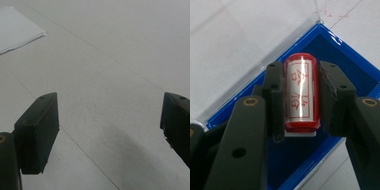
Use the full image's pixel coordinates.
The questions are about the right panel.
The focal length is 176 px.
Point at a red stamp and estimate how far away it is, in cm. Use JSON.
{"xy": [301, 93], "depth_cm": 10.4}
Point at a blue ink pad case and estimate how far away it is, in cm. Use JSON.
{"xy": [355, 75], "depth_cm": 14.5}
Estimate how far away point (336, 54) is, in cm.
15.2
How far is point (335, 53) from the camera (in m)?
0.152
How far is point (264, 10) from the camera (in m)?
0.186
